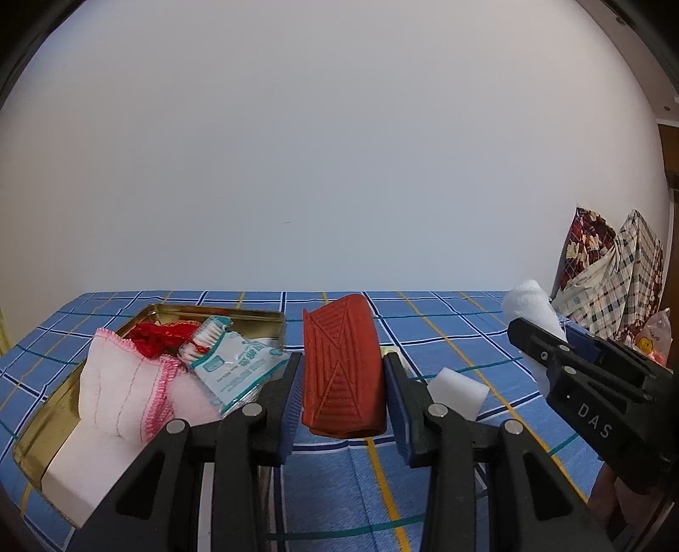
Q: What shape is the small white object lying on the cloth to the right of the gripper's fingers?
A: It looks like a small block with roughly flat sides.
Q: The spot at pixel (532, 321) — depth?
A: 14.5 centimetres
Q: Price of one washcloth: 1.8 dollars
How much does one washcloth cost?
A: One washcloth costs 1.8 dollars.
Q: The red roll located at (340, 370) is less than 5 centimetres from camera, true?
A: no
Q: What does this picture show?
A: It shows a robotic gripper holding a rolled-up red cloth over a surface with a blue plaid covering, beside a gold-coloured tray of assorted items.
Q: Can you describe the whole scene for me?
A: A surface covered in blue plaid fabric stands against a plain pale wall, with a black gripper reaching over it and holding a red rolled cloth. On the left is a gold-toned tray with pink and white fabric, something red and a teal and white packet. On the right, another black device marked DAS is near a white bundle, with patterned cloths hanging behind it.
